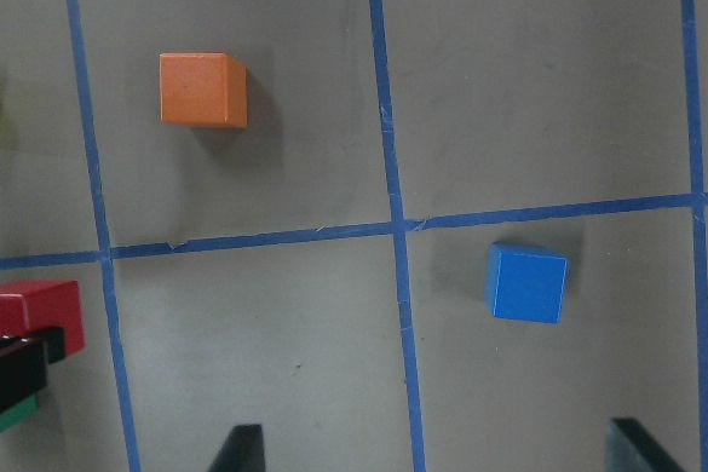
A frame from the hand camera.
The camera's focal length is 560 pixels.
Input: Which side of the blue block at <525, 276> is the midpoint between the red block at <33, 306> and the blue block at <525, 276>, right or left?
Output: Left.
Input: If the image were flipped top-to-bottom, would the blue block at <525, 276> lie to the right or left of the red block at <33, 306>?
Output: Right.
